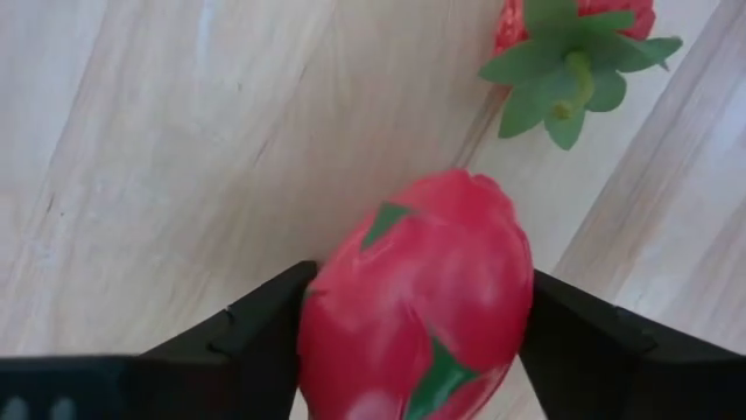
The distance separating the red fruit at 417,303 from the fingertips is 3.6 centimetres.
